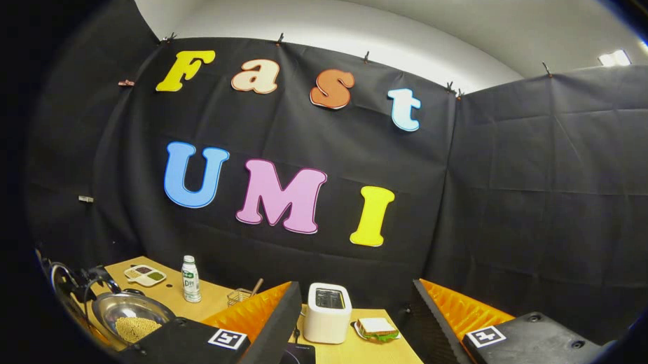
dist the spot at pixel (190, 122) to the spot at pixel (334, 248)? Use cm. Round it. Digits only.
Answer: 95
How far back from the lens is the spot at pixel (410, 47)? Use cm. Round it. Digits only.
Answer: 142
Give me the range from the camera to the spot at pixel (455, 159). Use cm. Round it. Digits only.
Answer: 104
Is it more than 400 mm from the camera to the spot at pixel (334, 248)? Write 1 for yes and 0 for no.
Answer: 1
